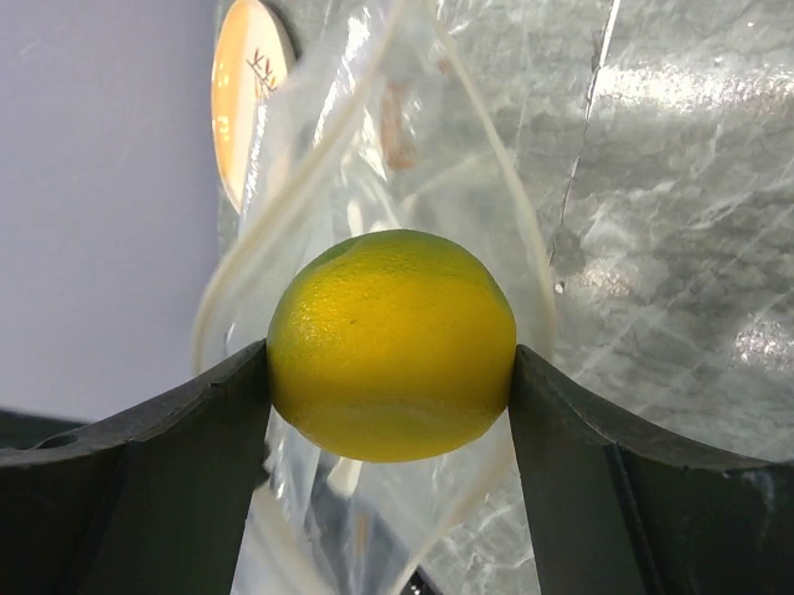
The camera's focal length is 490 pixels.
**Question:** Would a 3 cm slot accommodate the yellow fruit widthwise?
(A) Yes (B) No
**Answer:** (B)

